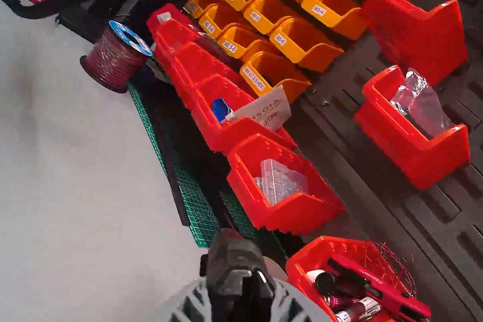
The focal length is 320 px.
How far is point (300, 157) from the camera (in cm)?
47.9
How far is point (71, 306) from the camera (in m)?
0.238
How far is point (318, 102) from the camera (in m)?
0.557
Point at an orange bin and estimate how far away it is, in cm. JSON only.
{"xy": [296, 38], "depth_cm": 56.4}
